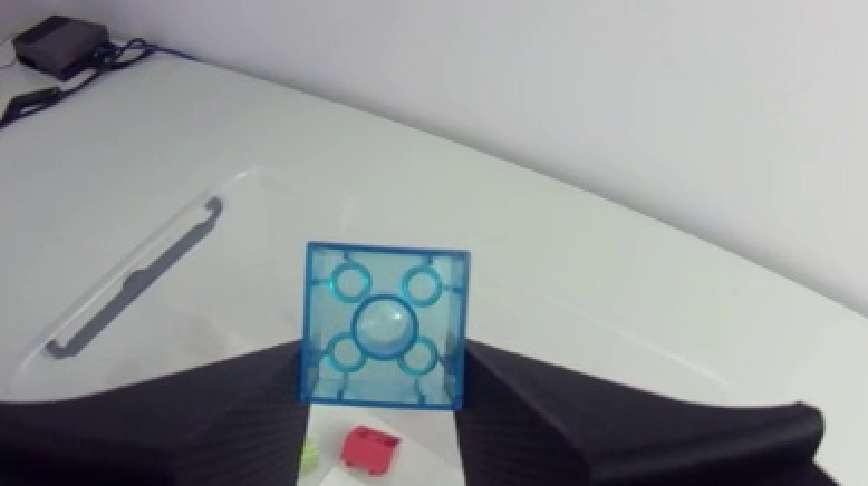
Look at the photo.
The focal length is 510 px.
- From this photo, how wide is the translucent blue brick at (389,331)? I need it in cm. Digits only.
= 3.1
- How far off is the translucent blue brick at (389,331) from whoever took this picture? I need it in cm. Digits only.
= 9.5
